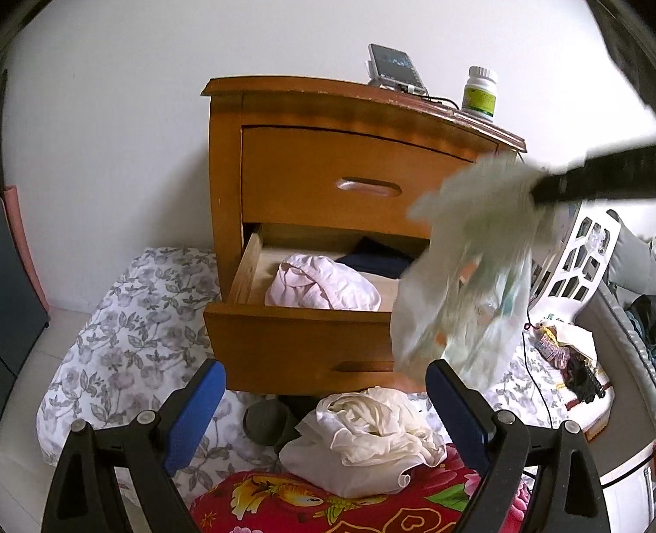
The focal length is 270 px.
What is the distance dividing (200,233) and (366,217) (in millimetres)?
627

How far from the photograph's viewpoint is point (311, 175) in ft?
1.202

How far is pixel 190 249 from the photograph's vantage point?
0.798 metres

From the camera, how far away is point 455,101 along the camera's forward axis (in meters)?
0.607

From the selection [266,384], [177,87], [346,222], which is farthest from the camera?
[177,87]

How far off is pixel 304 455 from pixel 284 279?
0.260 meters

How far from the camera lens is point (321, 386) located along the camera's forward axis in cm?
31.6

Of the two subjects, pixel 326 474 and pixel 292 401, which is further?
pixel 292 401

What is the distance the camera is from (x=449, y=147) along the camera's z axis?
343mm

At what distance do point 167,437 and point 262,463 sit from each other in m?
0.378

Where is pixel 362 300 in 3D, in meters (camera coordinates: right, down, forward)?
(0.051, 0.051, 0.396)

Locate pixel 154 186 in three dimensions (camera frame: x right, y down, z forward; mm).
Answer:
(-564, -274, 710)

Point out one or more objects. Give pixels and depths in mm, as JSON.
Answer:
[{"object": "pink garment", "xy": [323, 283], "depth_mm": 390}, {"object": "white cloth", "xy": [368, 442], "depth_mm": 249}, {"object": "red floral fabric", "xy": [281, 516], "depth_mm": 145}]

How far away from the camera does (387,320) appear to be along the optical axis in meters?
0.259

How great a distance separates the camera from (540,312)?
26.86 inches

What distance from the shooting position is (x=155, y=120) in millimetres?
598

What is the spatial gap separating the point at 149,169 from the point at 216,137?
573mm

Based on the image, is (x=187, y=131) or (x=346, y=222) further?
(x=187, y=131)
